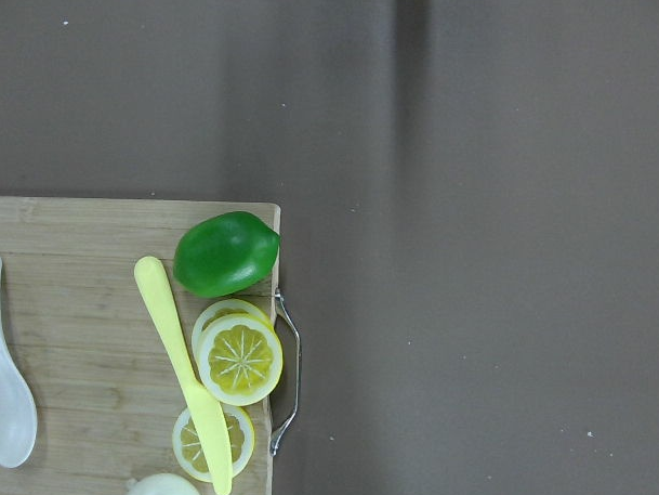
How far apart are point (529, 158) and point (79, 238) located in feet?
1.06

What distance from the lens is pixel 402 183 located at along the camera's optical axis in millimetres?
353

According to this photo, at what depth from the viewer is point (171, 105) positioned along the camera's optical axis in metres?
0.37

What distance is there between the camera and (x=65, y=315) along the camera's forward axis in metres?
0.36

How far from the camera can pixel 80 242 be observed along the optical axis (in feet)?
1.18

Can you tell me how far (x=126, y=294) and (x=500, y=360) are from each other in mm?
267

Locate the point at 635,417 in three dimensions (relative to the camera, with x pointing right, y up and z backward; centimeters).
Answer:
(20.7, -11.5, -33.7)

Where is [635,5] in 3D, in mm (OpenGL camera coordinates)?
(208, 164, -338)

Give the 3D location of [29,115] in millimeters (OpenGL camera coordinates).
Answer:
(-230, 102, -382)

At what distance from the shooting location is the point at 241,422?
1.123ft

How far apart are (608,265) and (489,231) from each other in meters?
0.08

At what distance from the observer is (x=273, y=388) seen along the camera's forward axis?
328 mm

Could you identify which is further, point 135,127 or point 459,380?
point 135,127

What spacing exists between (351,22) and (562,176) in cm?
18.3

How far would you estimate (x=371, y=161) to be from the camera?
355 millimetres

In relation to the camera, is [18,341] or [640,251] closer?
[640,251]

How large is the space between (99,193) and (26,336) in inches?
4.60

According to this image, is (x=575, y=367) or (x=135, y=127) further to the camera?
(x=135, y=127)

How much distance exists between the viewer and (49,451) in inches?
14.20

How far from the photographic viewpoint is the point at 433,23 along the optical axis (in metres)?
0.35

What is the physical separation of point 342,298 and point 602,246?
0.18 metres
